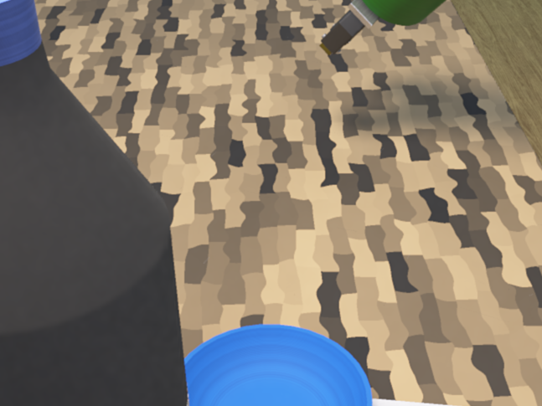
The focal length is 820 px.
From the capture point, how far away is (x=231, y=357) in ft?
1.667

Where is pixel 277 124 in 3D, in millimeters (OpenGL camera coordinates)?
(6, 75, -775)

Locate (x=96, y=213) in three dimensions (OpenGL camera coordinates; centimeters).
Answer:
(-4.8, -0.3, -22.5)

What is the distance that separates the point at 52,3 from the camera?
40.93 inches

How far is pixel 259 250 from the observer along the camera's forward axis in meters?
0.617

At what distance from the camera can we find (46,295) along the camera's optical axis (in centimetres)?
21.7

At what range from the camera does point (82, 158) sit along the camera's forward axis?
0.224 m

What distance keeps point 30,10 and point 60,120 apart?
30mm

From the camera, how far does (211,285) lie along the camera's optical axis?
585mm

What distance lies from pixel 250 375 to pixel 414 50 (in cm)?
51.3

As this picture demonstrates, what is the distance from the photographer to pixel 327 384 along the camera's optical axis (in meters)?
0.495

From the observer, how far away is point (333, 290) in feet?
1.899

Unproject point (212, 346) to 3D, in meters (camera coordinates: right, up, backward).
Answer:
(-0.036, -0.088, -0.504)

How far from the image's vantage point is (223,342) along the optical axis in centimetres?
50.8
